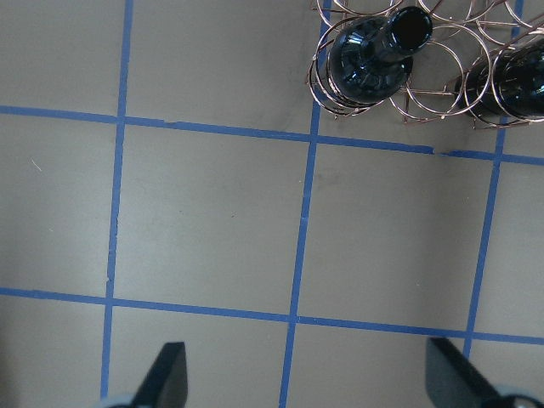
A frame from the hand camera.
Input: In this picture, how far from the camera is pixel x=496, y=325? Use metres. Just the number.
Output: 0.526
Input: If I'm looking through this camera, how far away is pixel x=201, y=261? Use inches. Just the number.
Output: 20.3
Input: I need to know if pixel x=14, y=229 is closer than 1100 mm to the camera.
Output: yes
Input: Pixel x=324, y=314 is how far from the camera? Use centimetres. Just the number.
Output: 52.4
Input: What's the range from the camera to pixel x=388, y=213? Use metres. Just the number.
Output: 0.510
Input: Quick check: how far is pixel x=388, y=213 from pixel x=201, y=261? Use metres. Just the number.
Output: 0.251
